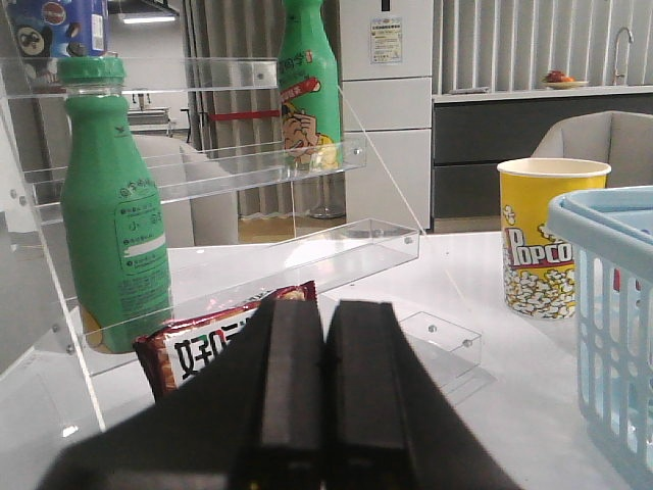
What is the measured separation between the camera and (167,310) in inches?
14.41

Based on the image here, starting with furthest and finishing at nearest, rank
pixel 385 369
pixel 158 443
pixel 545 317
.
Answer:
pixel 545 317 > pixel 385 369 > pixel 158 443

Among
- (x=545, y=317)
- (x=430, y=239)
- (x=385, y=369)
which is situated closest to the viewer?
(x=385, y=369)

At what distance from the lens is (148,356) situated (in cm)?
32.7

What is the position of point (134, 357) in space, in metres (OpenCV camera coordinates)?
(-0.137, 0.096, 0.358)

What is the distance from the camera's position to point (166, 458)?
61 millimetres

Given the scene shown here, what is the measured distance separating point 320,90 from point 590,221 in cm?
29.4

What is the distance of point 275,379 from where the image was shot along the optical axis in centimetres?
8.4

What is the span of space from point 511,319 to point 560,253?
0.323 ft

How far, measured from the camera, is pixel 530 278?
1.933 feet

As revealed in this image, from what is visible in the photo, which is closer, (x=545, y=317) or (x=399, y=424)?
(x=399, y=424)

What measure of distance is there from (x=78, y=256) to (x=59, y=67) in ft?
0.408

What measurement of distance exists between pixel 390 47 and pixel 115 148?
126.54 inches

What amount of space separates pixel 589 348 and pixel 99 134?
1.260ft

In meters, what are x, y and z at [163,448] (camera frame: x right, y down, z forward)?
(-0.020, 0.028, 0.063)

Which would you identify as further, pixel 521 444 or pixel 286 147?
pixel 286 147

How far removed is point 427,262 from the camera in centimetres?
80.9

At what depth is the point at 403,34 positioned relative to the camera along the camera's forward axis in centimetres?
328.2

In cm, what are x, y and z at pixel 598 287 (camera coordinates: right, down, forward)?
(19.1, 4.6, 35.6)

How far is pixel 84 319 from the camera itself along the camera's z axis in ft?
1.188

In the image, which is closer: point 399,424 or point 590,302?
point 399,424

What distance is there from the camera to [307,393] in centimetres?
8.3
